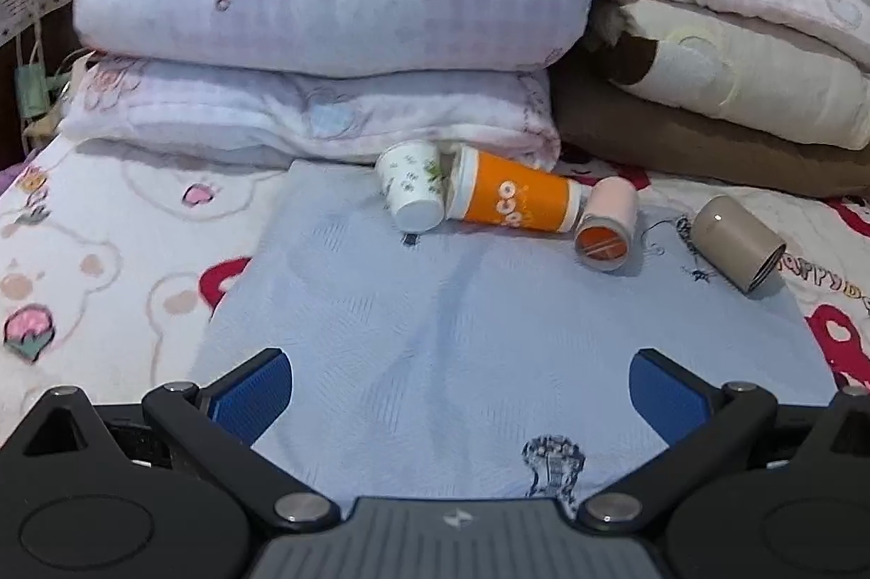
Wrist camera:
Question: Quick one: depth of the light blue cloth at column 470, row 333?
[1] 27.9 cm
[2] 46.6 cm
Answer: 2

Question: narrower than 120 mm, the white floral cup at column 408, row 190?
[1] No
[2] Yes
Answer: 2

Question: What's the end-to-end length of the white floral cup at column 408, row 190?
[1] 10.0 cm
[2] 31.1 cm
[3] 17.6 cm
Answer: 1

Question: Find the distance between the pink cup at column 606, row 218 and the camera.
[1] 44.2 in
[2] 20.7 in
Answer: 2

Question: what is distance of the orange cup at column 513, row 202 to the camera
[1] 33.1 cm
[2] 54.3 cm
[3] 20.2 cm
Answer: 2

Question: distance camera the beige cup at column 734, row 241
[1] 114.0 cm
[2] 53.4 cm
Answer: 2

